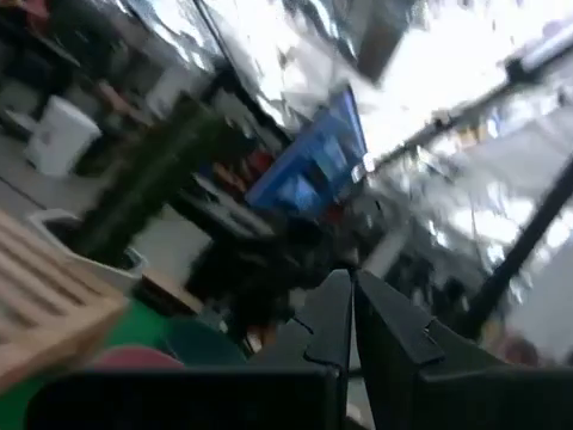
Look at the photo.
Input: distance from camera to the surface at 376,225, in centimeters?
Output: 534.0 centimeters
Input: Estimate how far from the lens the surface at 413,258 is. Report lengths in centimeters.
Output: 524.3 centimeters
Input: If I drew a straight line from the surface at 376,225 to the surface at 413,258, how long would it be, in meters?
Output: 0.689 meters
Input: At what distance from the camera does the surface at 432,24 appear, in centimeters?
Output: 346.3 centimeters
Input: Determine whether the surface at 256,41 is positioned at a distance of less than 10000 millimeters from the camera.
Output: Yep
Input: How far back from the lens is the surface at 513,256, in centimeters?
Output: 74.9 centimeters
